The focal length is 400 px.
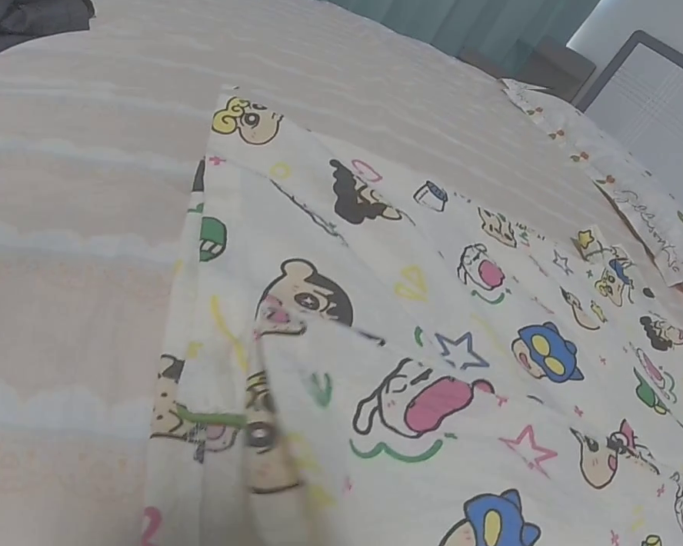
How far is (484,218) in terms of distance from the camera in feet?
1.04

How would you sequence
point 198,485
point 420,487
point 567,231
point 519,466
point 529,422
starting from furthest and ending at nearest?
point 567,231
point 529,422
point 519,466
point 420,487
point 198,485

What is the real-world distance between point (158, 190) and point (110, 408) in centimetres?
12.3

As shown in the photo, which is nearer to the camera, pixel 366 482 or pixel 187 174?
pixel 366 482

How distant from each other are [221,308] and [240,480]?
6.5 cm

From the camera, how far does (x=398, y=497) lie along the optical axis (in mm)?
113

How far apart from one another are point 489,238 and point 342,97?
22.9 centimetres

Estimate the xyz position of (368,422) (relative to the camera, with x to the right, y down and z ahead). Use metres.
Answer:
(0.010, 0.051, 0.131)

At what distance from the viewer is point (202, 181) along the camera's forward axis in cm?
20.8

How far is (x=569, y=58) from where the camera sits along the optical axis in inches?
55.06

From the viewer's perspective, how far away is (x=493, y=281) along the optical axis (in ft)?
0.84

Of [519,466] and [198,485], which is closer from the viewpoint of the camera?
[198,485]

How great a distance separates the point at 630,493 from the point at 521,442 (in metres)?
0.10

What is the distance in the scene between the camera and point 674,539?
16.0 centimetres

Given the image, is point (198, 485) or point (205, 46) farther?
point (205, 46)

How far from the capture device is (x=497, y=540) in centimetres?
11.9

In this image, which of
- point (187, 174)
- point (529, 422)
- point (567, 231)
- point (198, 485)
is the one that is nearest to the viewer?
point (198, 485)

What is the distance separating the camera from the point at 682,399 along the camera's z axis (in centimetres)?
28.6

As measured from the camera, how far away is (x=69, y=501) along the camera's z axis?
8.1cm

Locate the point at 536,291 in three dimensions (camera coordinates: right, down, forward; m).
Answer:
(0.142, 0.009, 0.280)

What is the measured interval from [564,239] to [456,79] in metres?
0.66

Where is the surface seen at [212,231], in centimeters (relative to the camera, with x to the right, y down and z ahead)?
(-5.6, -2.0, 17.4)

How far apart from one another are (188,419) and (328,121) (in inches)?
11.72
